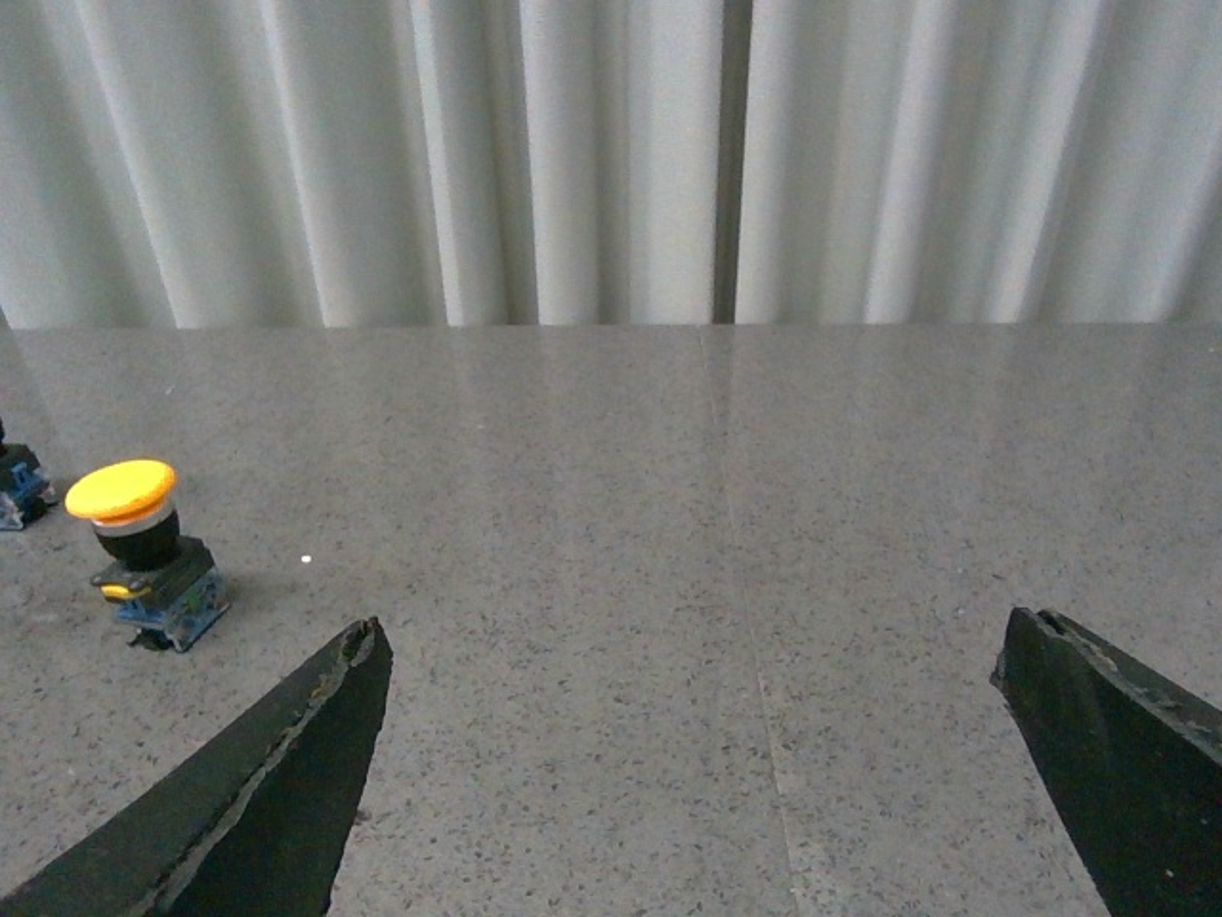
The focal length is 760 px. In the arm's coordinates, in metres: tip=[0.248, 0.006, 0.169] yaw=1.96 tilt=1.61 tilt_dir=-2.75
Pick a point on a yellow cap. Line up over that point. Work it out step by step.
Yellow cap: pixel (125, 491)
Where the gripper would land: below the image
Gap right in the image ≈ -0.202 m
Gap up in the image ≈ 0.179 m
Image right, in the arm's axes = (cos(yaw), sin(yaw)) = (cos(1.96), sin(1.96)) = (-0.379, 0.925)
Image up, in the arm's axes = (-sin(yaw), cos(yaw)) = (-0.925, -0.379)
Move = gap right × image right + gap up × image up = -0.202 × (-0.379, 0.925) + 0.179 × (-0.925, -0.379) = (-0.089, -0.255) m
New position = tip + move = (0.248, 0.006) + (-0.089, -0.255) = (0.159, -0.249) m
Length of the move = √((-0.089)² + (-0.255)²) = 0.270 m
Already lined up (within 0.02 m)? 0.270 ≥ 0.02, so no
